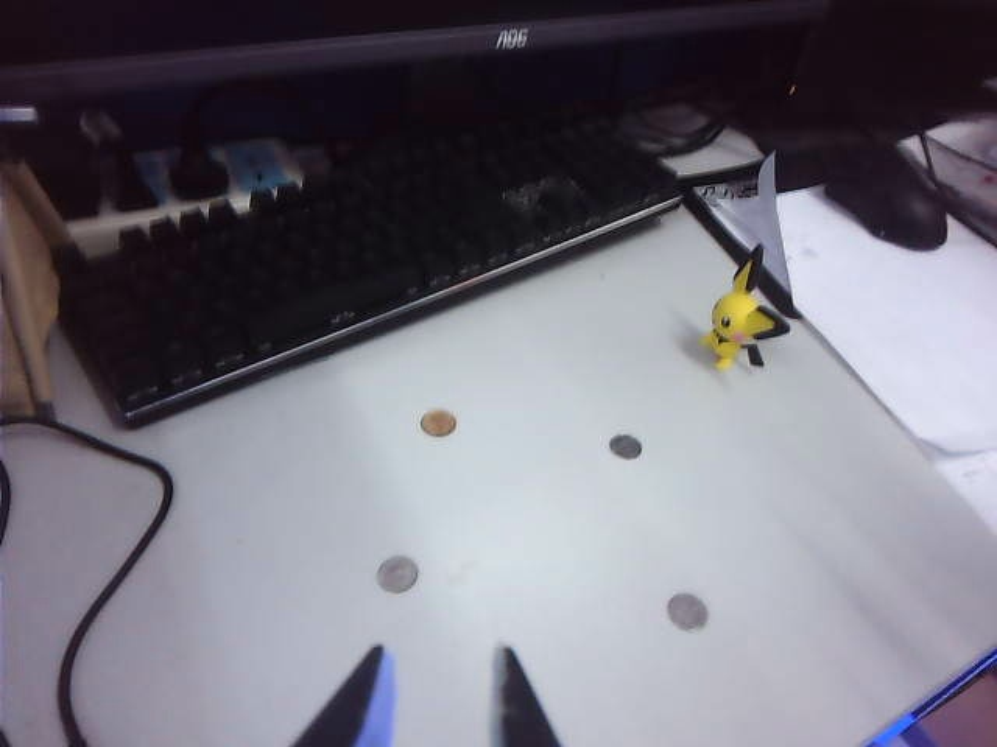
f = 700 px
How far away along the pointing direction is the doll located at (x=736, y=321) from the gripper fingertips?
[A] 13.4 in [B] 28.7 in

A

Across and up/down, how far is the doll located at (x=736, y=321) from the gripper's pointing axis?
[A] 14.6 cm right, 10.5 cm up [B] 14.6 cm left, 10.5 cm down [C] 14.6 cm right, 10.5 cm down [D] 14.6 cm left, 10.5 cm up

C

